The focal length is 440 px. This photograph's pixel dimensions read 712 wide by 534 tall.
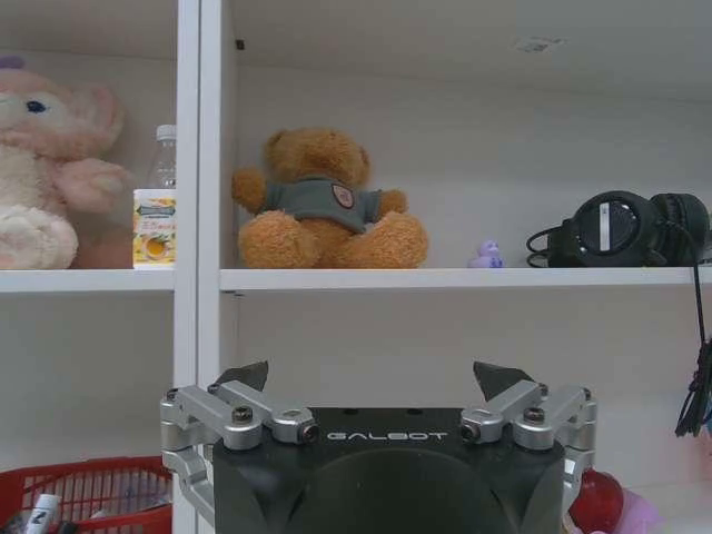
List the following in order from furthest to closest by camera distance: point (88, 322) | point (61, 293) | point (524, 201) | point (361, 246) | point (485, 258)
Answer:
1. point (524, 201)
2. point (88, 322)
3. point (485, 258)
4. point (361, 246)
5. point (61, 293)

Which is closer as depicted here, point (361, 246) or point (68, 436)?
point (361, 246)

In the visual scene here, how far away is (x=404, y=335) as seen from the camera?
0.657 m

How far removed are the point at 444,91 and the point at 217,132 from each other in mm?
438

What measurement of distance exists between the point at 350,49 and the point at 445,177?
235 mm

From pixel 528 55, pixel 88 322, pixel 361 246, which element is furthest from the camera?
pixel 528 55

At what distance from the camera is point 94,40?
1.876 ft

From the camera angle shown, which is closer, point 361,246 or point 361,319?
point 361,246

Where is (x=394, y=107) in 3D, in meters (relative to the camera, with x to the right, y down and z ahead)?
(0.067, -0.254, 0.680)

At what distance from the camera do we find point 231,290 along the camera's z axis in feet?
1.345

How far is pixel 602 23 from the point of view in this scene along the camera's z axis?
56.1cm

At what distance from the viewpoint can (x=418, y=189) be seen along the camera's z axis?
0.678m

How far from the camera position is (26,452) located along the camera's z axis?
0.548 metres

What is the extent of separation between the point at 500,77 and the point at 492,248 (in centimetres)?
33.1

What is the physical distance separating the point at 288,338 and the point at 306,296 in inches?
2.58

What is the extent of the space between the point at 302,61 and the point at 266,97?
0.240ft

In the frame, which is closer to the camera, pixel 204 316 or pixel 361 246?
pixel 204 316

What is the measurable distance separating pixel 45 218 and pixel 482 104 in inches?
24.67

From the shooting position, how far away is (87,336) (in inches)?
22.50

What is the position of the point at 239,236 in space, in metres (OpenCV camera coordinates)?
(-0.107, -0.032, 0.417)

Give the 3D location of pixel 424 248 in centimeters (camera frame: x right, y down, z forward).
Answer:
(7.7, -2.3, 46.5)

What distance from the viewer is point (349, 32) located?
0.572m

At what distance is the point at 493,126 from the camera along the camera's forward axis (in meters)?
0.711
